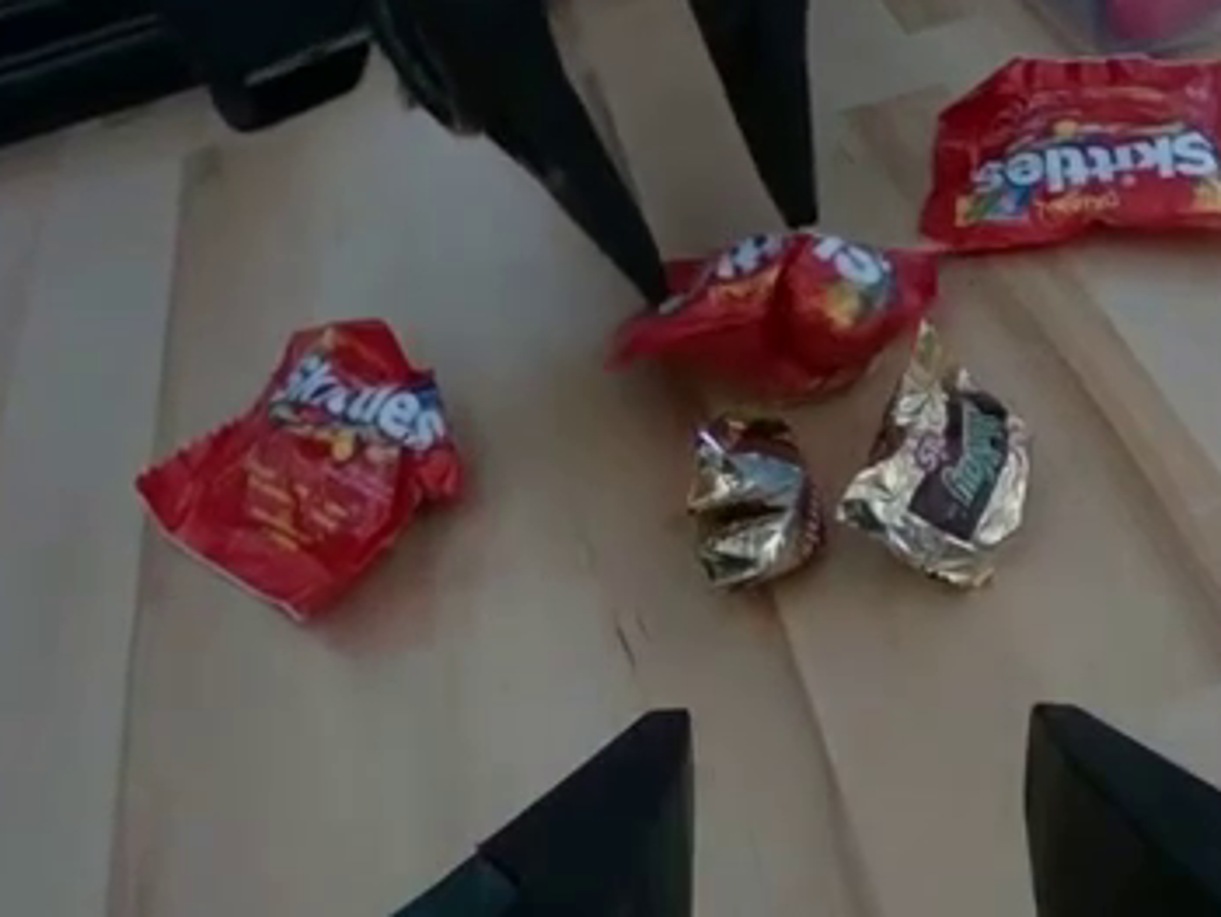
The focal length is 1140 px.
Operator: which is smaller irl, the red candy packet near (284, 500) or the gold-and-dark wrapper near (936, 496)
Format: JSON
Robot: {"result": "gold-and-dark wrapper"}
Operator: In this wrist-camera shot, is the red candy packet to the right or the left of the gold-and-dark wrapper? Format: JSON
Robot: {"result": "left"}
